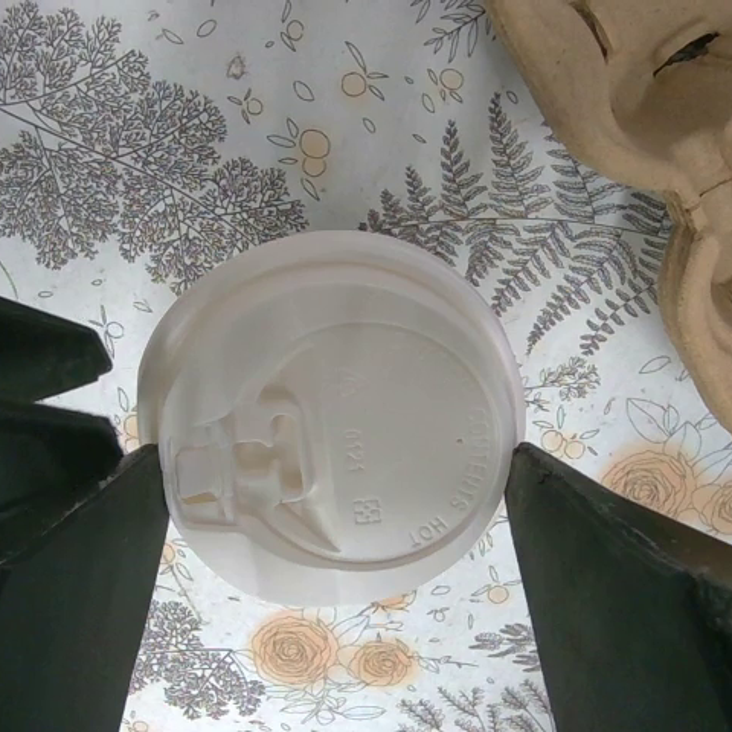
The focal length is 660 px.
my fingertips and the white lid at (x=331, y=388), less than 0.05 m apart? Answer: yes
